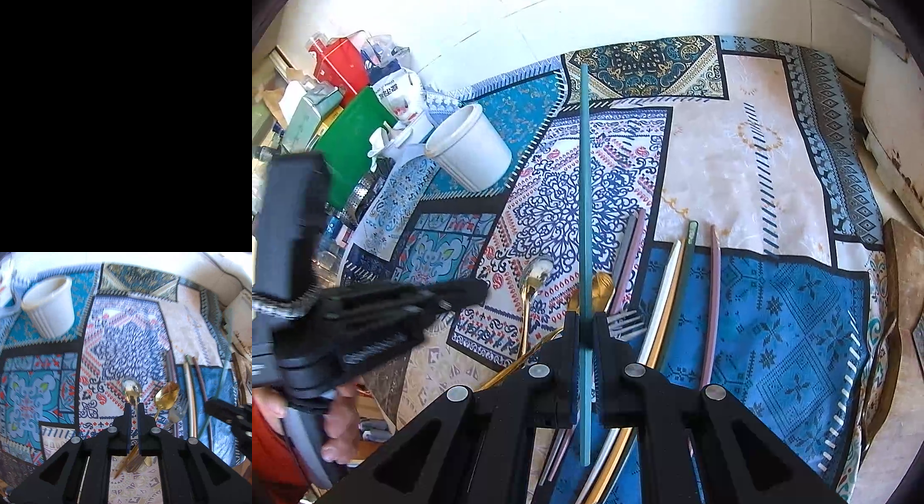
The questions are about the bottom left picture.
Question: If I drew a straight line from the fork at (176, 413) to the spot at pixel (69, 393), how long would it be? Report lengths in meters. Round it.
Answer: I get 0.18 meters.

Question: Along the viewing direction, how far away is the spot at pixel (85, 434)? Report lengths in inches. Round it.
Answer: The depth is 6 inches.

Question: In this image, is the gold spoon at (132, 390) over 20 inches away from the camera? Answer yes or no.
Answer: no

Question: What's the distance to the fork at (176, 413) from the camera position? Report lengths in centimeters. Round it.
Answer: That's 18 centimeters.

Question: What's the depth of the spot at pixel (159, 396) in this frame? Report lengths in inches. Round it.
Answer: Depth: 7 inches.

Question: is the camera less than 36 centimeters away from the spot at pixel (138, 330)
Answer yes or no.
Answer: yes

